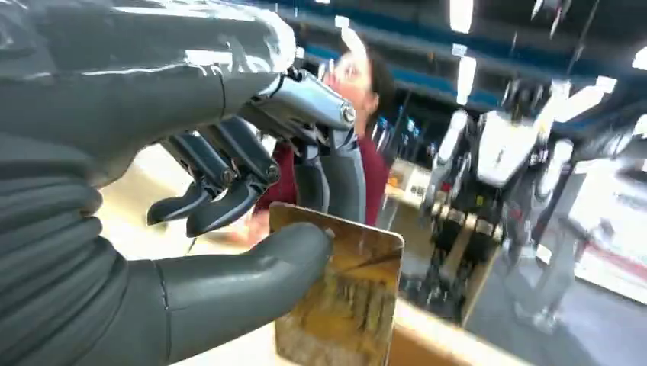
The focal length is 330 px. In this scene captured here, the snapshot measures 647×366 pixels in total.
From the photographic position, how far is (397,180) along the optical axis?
9.450ft

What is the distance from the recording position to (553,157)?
1680 mm

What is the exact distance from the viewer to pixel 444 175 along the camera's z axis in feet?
6.322

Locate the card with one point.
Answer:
(345, 300)
